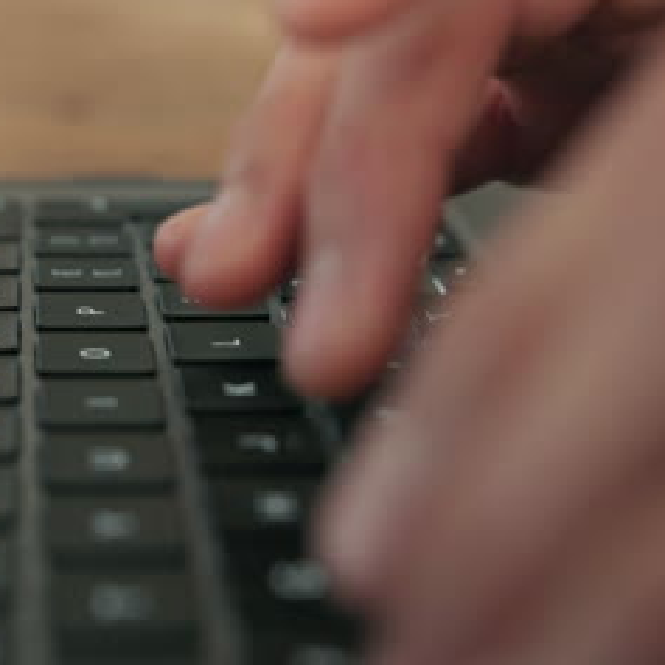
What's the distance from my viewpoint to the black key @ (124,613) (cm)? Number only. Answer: 22.5
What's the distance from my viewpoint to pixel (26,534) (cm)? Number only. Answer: 23.8
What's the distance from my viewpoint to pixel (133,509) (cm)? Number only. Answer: 24.3
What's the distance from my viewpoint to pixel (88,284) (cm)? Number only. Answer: 30.8
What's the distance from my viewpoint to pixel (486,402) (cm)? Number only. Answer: 19.0
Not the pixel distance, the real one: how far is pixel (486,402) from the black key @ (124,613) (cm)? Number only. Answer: 5.3
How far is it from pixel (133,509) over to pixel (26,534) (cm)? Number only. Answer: 1.3
